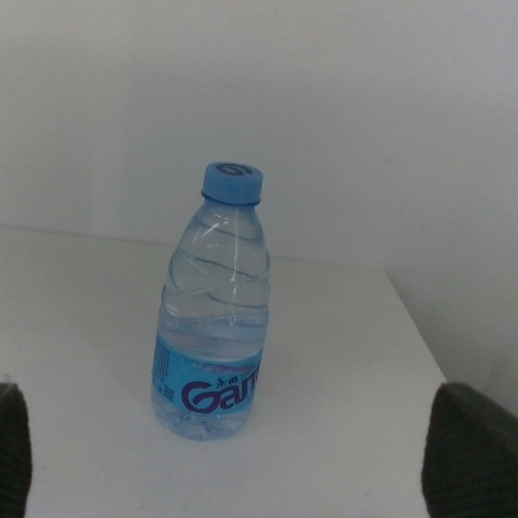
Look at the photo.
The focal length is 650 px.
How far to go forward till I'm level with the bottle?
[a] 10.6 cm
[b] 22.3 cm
[b] 22.3 cm
